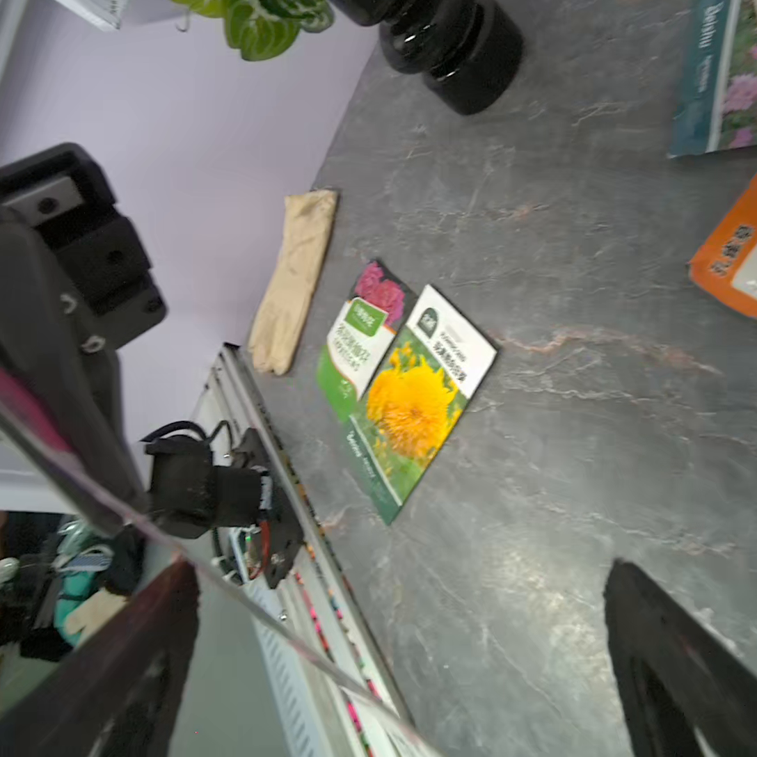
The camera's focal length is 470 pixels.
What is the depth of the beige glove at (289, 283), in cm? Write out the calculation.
Physical size: about 24.2 cm
Edge pixels: (267, 372), (314, 191)
Apparent size = sqrt((314 - 267)^2 + (372 - 191)^2) = 187 px
Depth = focal length * physical size / apparent size = 470 * 24.2 / 187 = 60.8 cm
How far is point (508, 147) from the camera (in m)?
0.413
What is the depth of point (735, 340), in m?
0.248
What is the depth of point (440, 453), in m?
0.380
